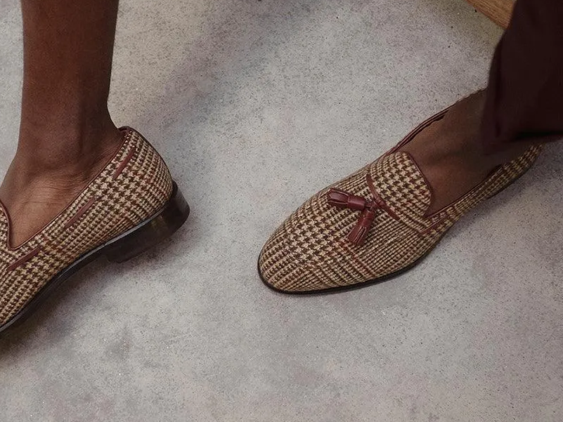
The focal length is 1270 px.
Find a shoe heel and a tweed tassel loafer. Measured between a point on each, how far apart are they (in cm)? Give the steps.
Shoe heel: pixel (150, 229), depth ≈ 104.5 cm
Tweed tassel loafer: pixel (33, 266), depth ≈ 100.1 cm
Gap in the image plane ≈ 9.4 cm
Depth gap = 104.5 - 100.1 = 4.4 cm
Total distance = √(gap in the image plane² + depth gap²) = √(9.4² + 4.4²) = 10.4 cm
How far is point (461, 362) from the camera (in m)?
1.075
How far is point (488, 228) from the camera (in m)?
1.130
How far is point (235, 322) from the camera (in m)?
1.078
